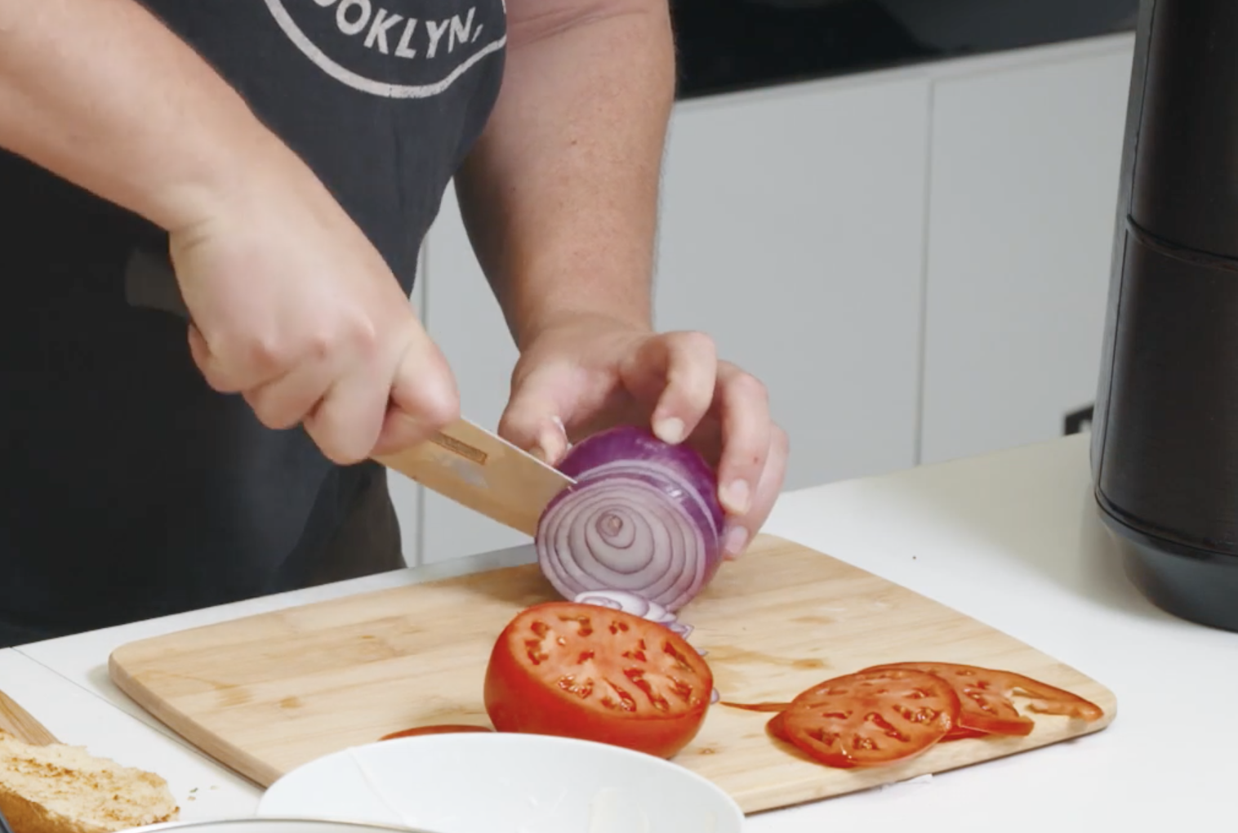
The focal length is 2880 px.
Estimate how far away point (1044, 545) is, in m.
1.453
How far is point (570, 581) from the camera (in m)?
1.359
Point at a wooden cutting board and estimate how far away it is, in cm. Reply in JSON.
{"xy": [460, 624], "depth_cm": 131.9}
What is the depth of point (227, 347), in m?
1.214
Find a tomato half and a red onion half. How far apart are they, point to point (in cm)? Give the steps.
Tomato half: at (598, 679), depth ~ 118.3 cm
Red onion half: at (631, 520), depth ~ 134.9 cm
Difference across the image ~ 6.1 cm
Depth difference = 134.9 - 118.3 = 16.6 cm
Distance = sqrt(difference across the image**2 + depth difference**2) = sqrt(6.1**2 + 16.6**2) = 17.7 cm
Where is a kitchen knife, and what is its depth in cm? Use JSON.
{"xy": [429, 461], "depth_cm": 135.2}
